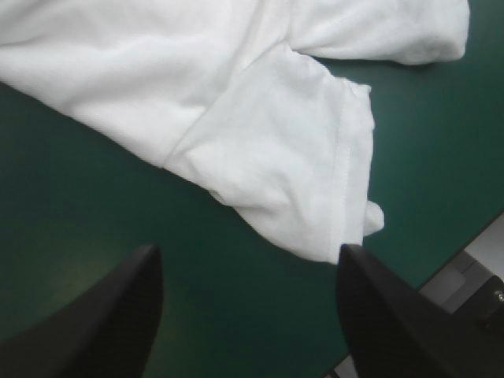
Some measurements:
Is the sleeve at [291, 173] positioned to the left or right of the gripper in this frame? Right
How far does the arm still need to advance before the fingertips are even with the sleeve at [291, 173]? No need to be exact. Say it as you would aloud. Ten centimetres
